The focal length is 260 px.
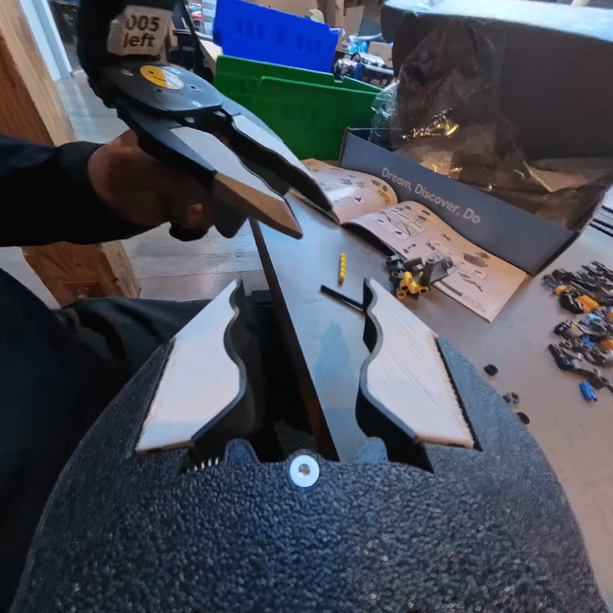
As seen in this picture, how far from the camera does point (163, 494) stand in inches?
1.89

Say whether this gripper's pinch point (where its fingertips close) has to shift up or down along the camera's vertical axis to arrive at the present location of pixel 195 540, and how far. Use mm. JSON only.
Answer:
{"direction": "down", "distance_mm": 53}

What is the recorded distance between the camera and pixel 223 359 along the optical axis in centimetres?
8.3

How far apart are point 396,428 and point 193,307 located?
0.313 m

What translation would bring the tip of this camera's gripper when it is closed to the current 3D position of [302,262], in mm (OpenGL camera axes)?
(-3, 28, -90)

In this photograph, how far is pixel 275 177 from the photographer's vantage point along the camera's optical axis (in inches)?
8.30

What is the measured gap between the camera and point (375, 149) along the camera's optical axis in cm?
36.9

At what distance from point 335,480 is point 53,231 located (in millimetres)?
302

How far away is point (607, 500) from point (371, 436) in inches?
6.63

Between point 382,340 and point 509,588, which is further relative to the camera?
point 382,340

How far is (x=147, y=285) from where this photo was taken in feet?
3.632

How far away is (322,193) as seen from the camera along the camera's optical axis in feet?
0.659

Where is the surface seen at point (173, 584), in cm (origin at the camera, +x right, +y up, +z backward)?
(-2.0, -4.1, -3.8)

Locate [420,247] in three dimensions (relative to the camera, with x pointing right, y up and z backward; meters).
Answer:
(0.124, 0.064, -0.279)

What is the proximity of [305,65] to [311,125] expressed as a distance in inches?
15.94

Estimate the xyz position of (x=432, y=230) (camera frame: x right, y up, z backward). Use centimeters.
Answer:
(15.4, 9.3, -31.4)

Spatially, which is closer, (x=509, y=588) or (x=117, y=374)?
(x=509, y=588)

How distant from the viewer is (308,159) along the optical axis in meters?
0.449

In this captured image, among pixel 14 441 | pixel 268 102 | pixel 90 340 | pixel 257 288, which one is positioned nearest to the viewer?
pixel 14 441

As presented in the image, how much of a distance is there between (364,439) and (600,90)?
1.377ft

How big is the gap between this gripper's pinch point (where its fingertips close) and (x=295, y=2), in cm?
744.5

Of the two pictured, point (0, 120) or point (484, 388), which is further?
point (0, 120)

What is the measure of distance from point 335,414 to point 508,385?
13.0cm

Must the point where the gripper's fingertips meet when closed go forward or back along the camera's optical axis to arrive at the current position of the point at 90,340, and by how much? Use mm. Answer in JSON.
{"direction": "forward", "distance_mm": 43}

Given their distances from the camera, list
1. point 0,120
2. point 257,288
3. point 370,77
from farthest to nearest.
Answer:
point 257,288 > point 370,77 > point 0,120

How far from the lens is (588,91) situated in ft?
0.899

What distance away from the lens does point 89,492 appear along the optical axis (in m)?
0.052
